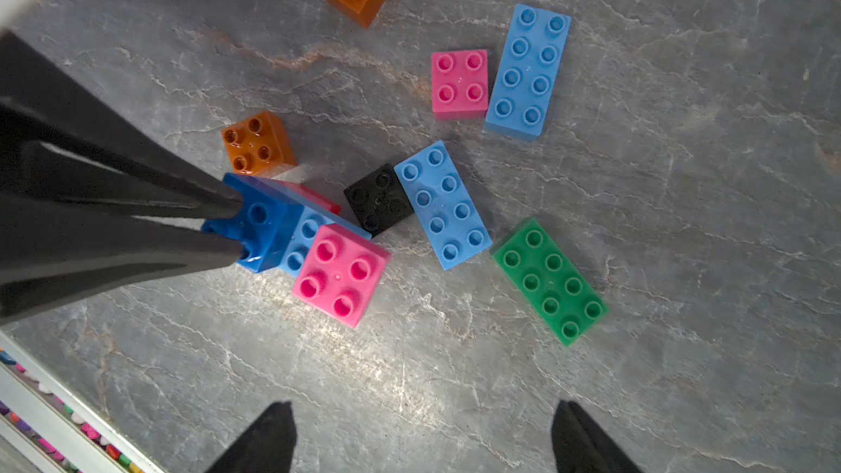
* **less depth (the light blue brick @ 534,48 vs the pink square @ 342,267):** The pink square
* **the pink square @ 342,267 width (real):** 3.1 cm
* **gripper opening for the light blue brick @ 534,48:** 3.1 cm
